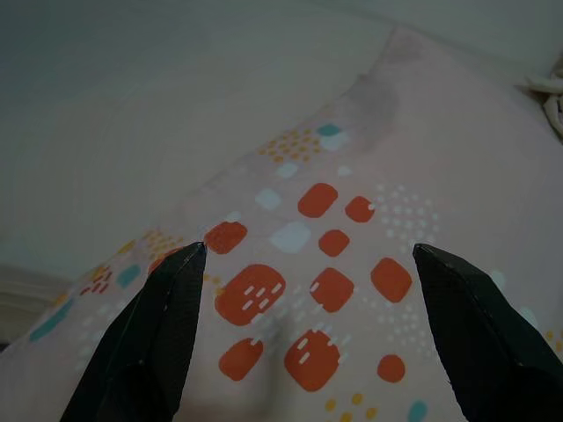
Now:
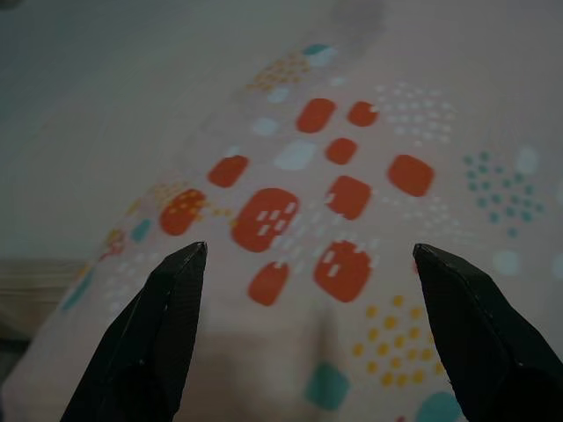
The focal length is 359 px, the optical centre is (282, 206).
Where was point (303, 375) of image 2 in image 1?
out of view
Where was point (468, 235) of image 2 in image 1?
[431, 348]
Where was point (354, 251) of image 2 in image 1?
[327, 343]
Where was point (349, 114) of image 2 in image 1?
[348, 207]
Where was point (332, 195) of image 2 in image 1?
[317, 284]
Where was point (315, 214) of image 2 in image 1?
[298, 299]
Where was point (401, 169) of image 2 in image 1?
[384, 272]
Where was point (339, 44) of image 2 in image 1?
[352, 131]
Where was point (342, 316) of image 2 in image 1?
[303, 404]
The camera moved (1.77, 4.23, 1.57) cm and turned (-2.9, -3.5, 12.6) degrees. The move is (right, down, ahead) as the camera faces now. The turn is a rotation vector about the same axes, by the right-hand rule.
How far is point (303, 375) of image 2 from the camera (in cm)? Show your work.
Match in image 1: out of view, so can't triangulate
Depth by eye ≈ 22.0 cm
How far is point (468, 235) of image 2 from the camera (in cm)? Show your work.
Match in image 1: (431, 348)
Lens distortion: small
Without the rotation = (431, 348) rotated by (2.9, 3.5, -12.6) degrees = (481, 293)
Shift in y = 293 - 235 = 58 px
Pixels from centre = 293 - 206 = 87 px
Depth = (focal length · move down - pixels from centre · move ahead) / shift = (359 · 4.23 - 87 · 1.57) / 58 = (1518.57 - 136.59) / 58 = 1381.98 / 58 = 23.8 cm
